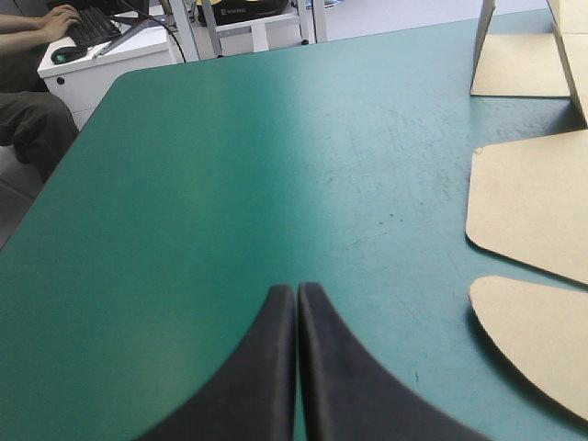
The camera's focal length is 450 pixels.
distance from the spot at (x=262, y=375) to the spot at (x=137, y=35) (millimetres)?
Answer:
approx. 1343 mm
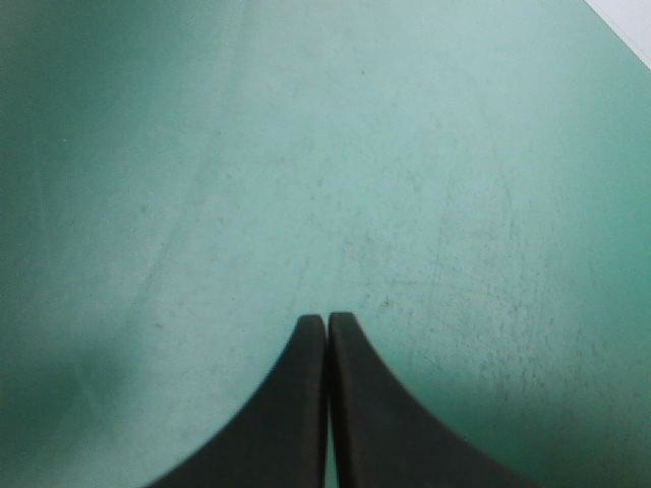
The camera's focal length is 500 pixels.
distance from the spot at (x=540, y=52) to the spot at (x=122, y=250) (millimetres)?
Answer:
approx. 345 mm
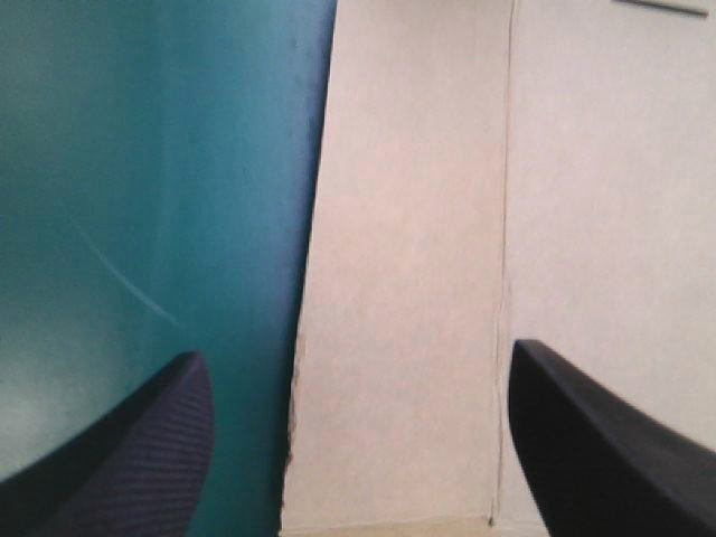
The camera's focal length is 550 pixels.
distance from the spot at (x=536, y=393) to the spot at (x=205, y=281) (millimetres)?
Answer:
approx. 156 mm
